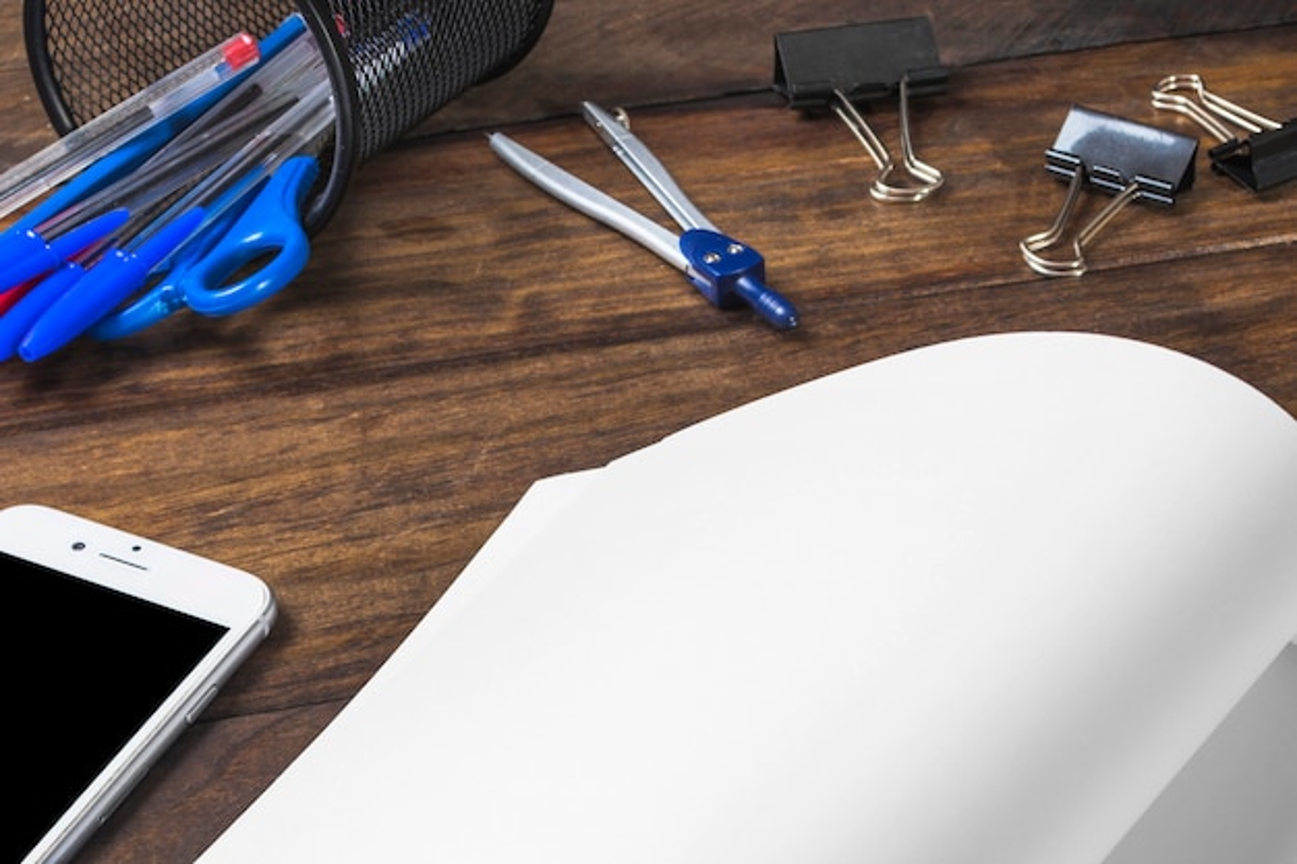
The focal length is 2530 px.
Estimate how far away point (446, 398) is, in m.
0.584
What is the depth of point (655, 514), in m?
0.478
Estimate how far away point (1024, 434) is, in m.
0.471
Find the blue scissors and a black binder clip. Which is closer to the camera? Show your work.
Blue scissors: pixel (231, 257), depth: about 60.3 cm
Black binder clip: pixel (867, 79), depth: about 66.5 cm
Comparison: 60.3 < 66.5
Closer to the camera: blue scissors
